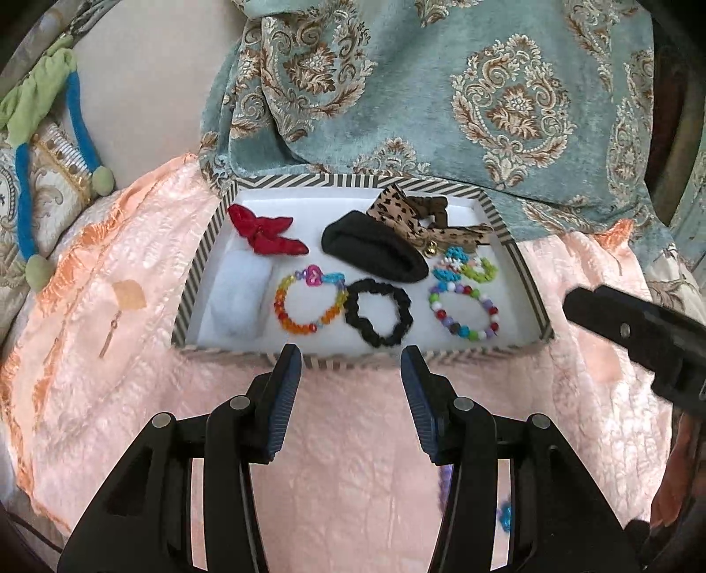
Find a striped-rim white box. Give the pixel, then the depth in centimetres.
(208, 247), 24.9 centimetres

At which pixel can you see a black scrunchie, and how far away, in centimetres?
(378, 311), 24.3 centimetres

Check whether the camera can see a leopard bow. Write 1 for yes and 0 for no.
1

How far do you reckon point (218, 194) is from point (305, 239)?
roughly 16.9 centimetres

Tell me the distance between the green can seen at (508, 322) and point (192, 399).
There isn't a green can in this view.

